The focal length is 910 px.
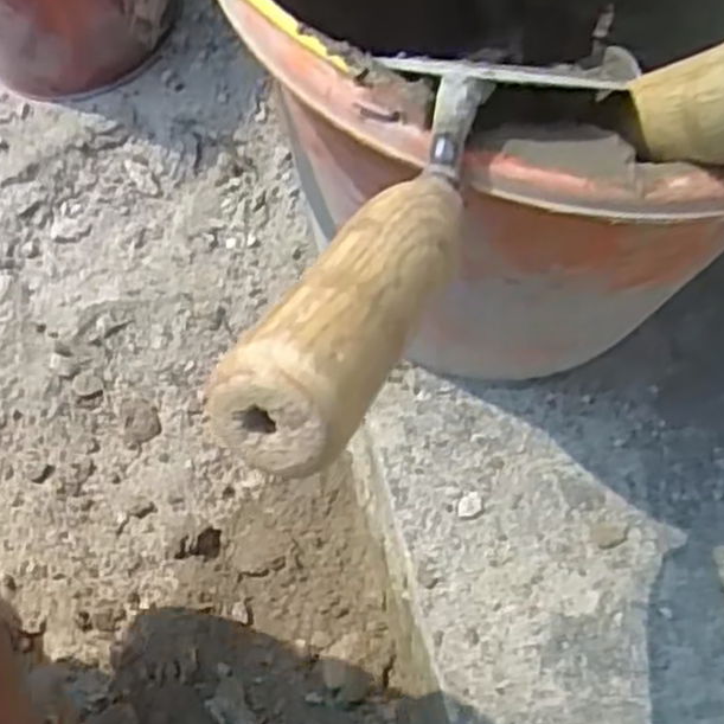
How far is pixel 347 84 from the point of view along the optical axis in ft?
1.060

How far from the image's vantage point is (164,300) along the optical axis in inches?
23.58

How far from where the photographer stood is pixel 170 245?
61.6cm

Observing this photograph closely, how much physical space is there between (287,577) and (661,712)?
217 mm

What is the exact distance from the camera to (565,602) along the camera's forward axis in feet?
1.411

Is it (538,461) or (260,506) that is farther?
(260,506)

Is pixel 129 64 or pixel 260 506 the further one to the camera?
pixel 129 64

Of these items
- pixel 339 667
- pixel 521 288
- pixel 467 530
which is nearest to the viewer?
pixel 521 288

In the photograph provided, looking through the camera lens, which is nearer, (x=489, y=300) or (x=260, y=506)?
(x=489, y=300)

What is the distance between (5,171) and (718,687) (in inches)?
21.46

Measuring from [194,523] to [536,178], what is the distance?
31.9cm

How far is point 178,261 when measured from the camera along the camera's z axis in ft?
2.010

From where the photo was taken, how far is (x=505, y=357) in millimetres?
470

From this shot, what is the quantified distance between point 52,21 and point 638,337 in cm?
41.1

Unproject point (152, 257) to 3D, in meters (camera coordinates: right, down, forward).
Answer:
(-0.142, -0.069, 0.611)

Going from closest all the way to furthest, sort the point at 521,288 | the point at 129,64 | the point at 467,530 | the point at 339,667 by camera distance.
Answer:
the point at 521,288
the point at 467,530
the point at 339,667
the point at 129,64

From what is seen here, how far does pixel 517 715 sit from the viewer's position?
1.314 ft

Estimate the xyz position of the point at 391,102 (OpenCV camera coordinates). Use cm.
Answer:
(0.9, -8.4, 31.2)

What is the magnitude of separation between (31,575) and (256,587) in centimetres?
13.3

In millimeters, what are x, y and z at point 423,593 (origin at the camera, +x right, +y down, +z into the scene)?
(29, 111, 428)

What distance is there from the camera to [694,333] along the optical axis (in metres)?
0.516

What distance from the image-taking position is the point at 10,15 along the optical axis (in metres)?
0.597

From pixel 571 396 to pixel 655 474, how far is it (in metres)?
0.058
